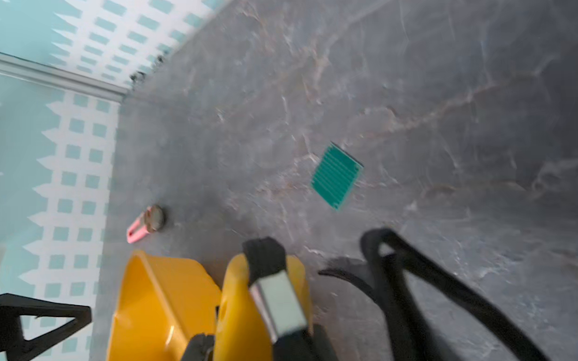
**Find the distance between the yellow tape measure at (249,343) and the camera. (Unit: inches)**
Approximately 2.9in

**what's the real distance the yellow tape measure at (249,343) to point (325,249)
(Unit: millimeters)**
Approximately 130mm

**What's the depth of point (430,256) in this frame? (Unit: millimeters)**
Approximately 154mm

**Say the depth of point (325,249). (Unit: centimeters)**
Approximately 20.0cm

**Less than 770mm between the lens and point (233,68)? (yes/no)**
Yes

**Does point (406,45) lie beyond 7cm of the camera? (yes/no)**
Yes

